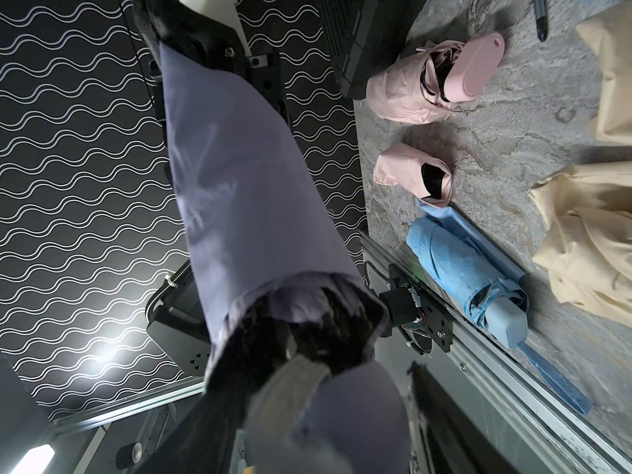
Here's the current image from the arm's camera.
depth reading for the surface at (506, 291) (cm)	26.0
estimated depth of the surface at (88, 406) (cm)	75.4
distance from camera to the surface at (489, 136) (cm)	26.5
